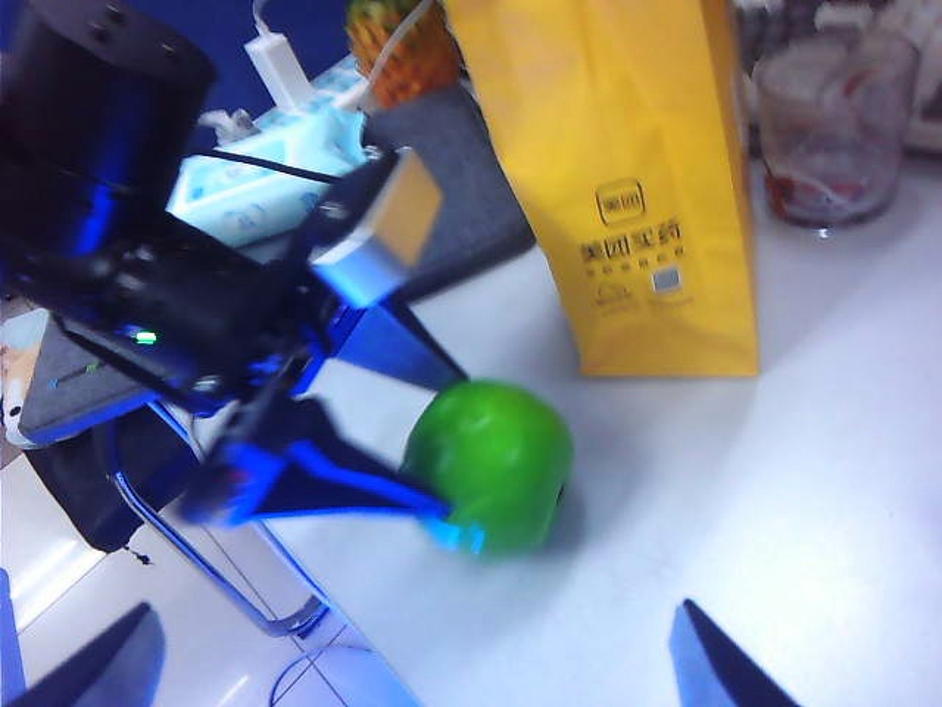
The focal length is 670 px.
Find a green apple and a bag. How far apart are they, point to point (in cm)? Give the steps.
Green apple: at (489, 445), depth ≈ 27.8 cm
Bag: at (610, 106), depth ≈ 26.0 cm
Difference in the image plane ≈ 14.2 cm
Depth difference = 27.8 - 26.0 = 1.8 cm
Straight-line distance = √(difference in the image plane² + depth difference²) = √(14.2² + 1.8²) = 14.3 cm
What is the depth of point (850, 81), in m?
0.366
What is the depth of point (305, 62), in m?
0.799
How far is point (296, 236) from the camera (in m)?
0.231
